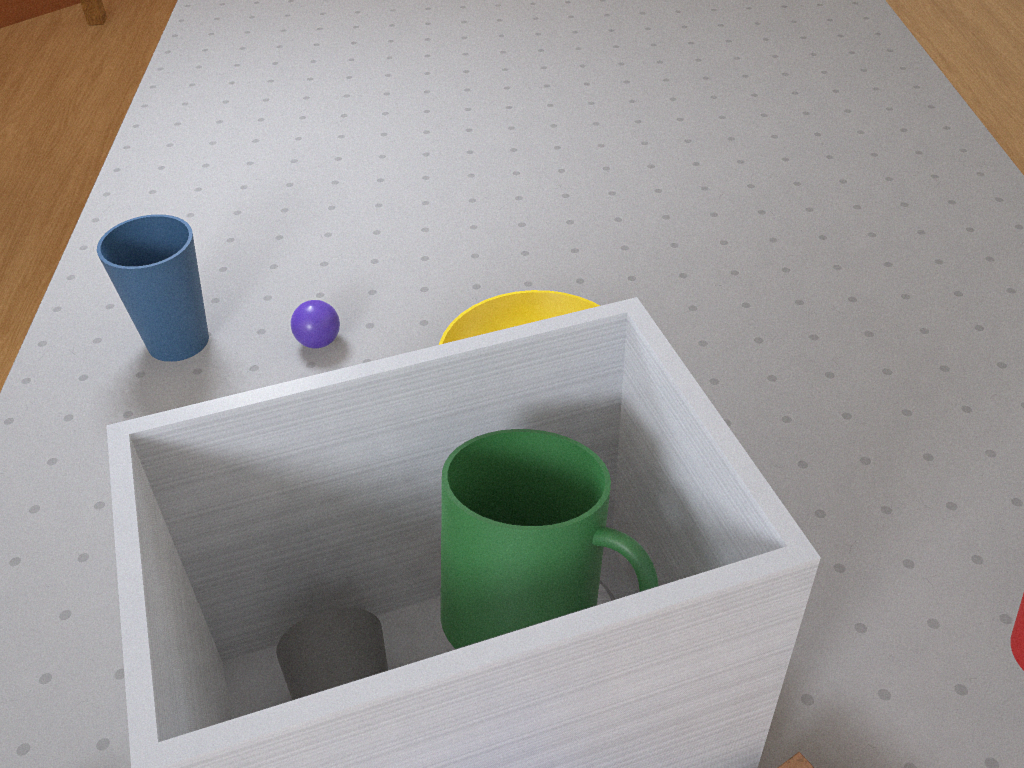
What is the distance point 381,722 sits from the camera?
1.385 feet

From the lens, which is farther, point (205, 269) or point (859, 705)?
point (205, 269)

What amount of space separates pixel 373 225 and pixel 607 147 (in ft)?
0.945

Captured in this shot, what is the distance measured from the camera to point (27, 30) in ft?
11.153

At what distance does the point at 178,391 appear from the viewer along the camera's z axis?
86.6cm

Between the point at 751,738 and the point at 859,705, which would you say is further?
the point at 859,705

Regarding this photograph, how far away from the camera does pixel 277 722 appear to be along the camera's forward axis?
403mm

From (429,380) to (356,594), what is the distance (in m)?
0.184

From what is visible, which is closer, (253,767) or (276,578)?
(253,767)

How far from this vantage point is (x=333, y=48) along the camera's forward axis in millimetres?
1342

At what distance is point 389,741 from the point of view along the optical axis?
0.434 meters

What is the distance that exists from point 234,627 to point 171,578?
0.122 meters

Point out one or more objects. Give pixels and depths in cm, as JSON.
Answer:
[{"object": "mug", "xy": [524, 560], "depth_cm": 49.9}, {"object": "cup", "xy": [160, 285], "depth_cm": 82.9}]

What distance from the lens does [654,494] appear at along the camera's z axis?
0.615 meters

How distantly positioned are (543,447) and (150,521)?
0.691ft

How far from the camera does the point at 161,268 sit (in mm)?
818

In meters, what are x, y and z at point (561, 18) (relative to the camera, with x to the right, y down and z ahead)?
(0.068, -0.502, 1.392)

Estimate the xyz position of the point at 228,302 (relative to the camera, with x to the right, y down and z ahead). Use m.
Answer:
(-0.267, -0.077, 0.954)
